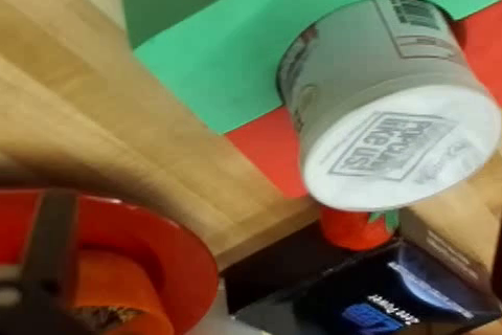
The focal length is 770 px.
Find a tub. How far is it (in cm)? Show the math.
Pixel: (400, 148)
Edges: (299, 155), (469, 63)
Size in the image = sqrt((469 - 299)**2 + (155 - 63)**2) = 193 px
Actual size ~ 7.2 cm
Depth = focal length * actual size / size in the image = 770 * 7.2 / 193 = 28.7 cm
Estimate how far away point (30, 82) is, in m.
0.374
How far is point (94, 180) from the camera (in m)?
0.444
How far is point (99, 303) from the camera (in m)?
0.456
